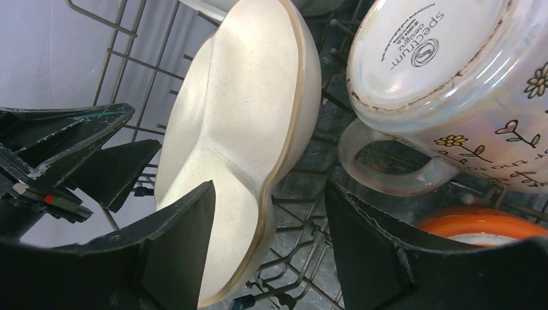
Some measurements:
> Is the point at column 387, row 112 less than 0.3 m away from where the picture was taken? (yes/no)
yes
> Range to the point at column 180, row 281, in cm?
around 9.6 cm
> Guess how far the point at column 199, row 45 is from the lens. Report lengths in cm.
around 42.4 cm
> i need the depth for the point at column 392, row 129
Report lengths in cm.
around 11.8 cm
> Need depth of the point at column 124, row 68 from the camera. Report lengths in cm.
around 35.7 cm
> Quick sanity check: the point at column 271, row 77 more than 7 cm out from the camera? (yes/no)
yes
